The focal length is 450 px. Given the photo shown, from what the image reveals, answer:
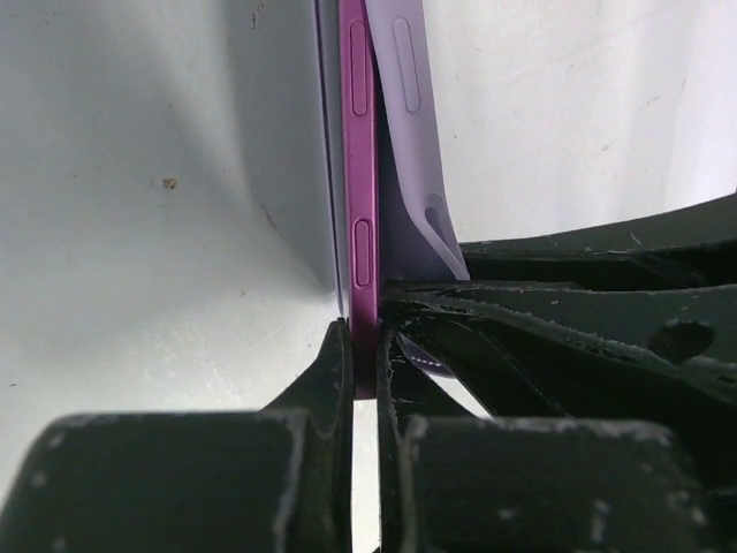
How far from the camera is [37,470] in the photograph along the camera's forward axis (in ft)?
0.105

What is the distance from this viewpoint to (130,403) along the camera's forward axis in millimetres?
153

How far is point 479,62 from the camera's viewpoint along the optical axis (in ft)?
0.658

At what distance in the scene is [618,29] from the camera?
0.257 metres

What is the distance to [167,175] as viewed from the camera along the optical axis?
0.137 meters

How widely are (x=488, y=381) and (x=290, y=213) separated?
94 mm

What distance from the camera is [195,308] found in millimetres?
156

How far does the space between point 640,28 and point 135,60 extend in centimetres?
28.8

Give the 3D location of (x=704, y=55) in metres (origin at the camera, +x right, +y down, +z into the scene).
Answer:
(0.249, -0.168, 0.335)

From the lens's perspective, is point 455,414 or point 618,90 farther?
point 618,90

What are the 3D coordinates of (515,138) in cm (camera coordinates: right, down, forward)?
(7.4, -7.3, 23.2)

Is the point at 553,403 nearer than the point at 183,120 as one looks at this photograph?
Yes

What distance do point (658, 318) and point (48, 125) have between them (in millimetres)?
147

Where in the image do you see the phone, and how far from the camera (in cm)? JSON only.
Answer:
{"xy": [359, 173], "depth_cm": 10.7}

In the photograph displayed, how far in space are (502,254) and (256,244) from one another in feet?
0.291

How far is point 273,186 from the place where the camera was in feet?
0.524

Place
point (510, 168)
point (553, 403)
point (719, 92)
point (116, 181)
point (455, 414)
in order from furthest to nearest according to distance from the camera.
point (719, 92)
point (510, 168)
point (116, 181)
point (553, 403)
point (455, 414)

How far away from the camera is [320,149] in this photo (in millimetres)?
166
